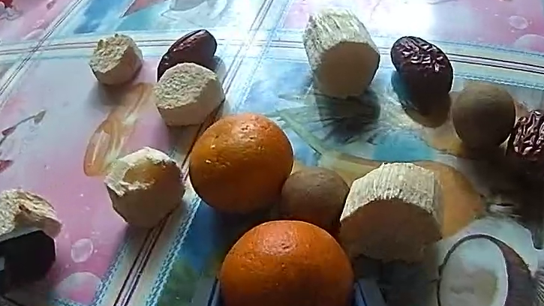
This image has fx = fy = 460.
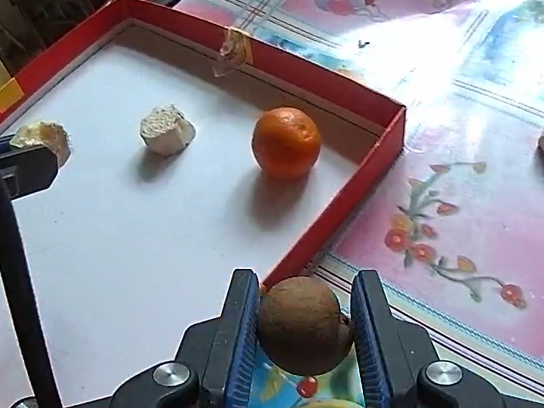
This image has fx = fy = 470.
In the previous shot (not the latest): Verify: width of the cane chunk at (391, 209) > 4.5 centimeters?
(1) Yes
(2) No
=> 2
